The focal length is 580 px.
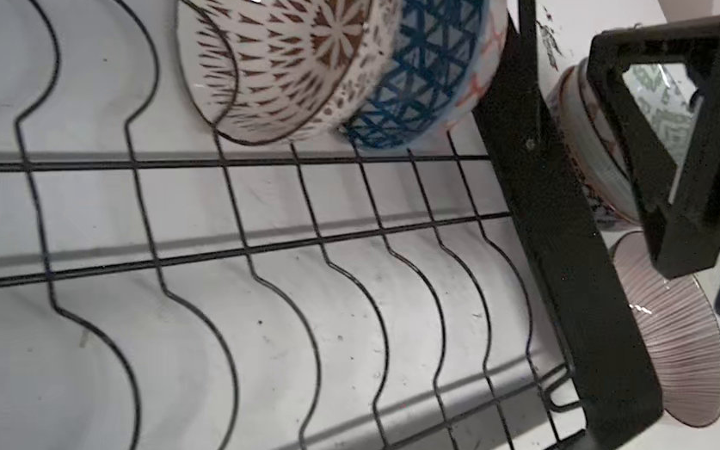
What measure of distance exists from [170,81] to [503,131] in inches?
7.19

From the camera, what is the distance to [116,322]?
22.2 cm

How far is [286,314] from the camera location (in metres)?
0.254

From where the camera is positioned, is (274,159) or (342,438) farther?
(274,159)

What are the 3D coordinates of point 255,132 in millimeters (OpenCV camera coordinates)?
(-46, -38, 274)

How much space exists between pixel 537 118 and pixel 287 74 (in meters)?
0.137

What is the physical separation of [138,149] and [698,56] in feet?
0.682

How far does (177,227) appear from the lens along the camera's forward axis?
24.7 cm

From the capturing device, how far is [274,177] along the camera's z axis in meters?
0.283

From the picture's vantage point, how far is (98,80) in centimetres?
25.9

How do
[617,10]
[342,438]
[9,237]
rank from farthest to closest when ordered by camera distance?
[617,10]
[342,438]
[9,237]

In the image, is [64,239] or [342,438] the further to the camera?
[342,438]

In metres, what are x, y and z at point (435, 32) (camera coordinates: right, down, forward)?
(0.034, -0.077, 0.256)

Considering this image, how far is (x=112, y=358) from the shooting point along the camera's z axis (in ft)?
0.710

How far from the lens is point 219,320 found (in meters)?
0.239

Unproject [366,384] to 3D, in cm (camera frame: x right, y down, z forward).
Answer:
(0.4, 6.9, 26.3)

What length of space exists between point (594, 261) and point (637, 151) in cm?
14.5

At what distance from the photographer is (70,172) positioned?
0.235 meters

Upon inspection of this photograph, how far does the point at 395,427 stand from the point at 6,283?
6.35 inches

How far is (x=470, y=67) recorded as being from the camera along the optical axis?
247 millimetres

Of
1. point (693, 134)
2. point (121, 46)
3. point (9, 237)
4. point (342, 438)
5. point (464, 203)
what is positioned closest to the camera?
point (693, 134)

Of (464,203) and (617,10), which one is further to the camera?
(617,10)

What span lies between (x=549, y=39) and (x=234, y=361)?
408 millimetres
